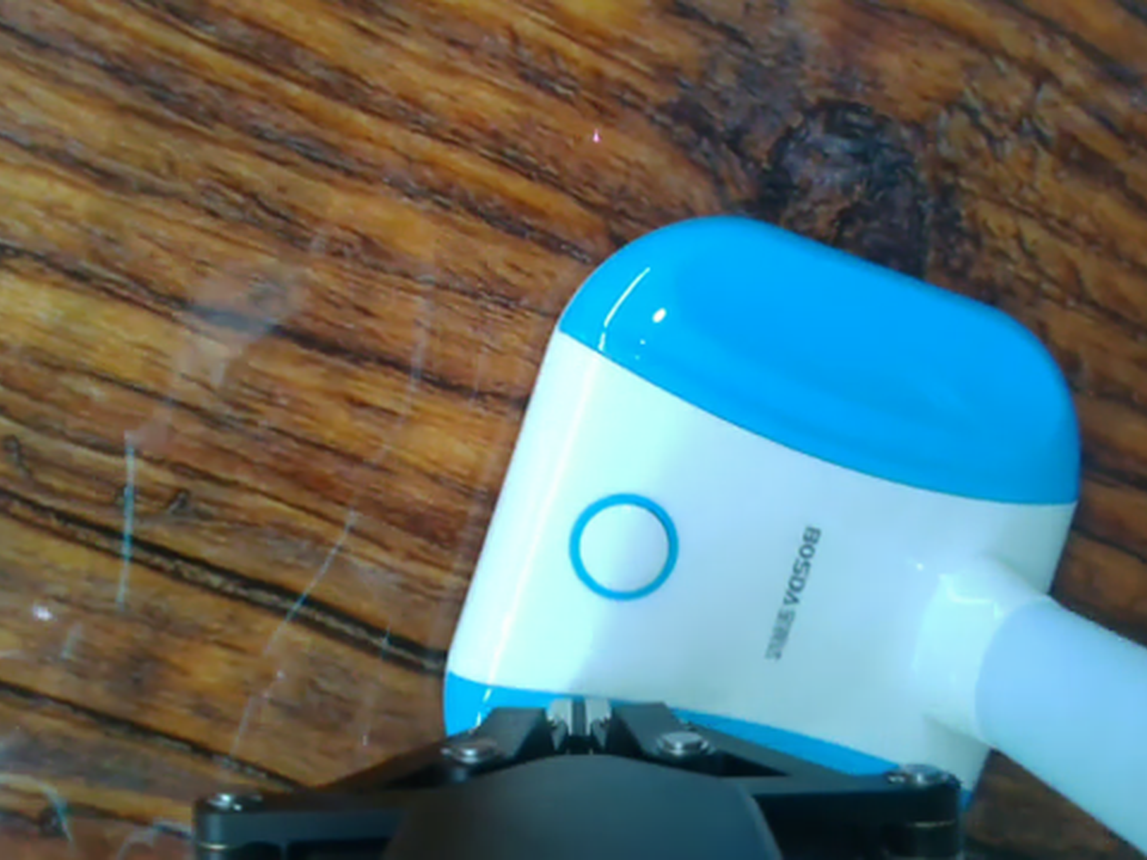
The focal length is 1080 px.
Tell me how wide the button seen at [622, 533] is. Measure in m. 0.025 m
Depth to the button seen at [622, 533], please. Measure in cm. 25.8 cm
